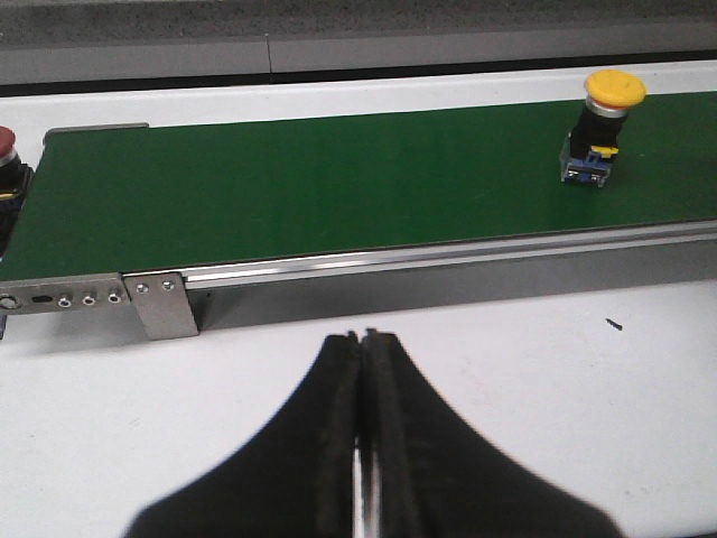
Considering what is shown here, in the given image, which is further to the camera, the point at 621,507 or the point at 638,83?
the point at 638,83

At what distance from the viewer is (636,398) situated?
0.361 meters

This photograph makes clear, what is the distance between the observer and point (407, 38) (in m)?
0.587

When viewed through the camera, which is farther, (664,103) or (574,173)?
(664,103)

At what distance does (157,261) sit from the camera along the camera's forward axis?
34.1 cm

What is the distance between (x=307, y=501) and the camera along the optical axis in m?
0.061

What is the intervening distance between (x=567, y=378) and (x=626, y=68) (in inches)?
17.11

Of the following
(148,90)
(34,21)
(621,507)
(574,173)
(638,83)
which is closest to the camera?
(621,507)

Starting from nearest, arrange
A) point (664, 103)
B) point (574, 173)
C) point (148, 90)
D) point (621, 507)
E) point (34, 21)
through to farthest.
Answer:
point (621, 507)
point (574, 173)
point (664, 103)
point (34, 21)
point (148, 90)

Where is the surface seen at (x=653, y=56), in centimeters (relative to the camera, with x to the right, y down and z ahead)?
(34.8, -22.1, 65.5)

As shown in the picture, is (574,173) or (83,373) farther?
(574,173)

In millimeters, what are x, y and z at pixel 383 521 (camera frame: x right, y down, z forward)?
(3, 36, 71)

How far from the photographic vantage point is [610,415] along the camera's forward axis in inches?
13.92

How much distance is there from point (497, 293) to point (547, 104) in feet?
0.555

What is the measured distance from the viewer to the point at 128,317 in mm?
394

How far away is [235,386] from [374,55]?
15.51 inches

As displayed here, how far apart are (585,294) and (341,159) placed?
21.1 cm

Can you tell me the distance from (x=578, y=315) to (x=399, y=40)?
1.133 ft

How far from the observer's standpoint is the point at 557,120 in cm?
44.9

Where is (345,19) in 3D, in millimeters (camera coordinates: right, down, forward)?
(-14, -227, 559)

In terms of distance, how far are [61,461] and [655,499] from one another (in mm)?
348

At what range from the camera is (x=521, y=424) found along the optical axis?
349 mm

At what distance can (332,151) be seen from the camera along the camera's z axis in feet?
1.375
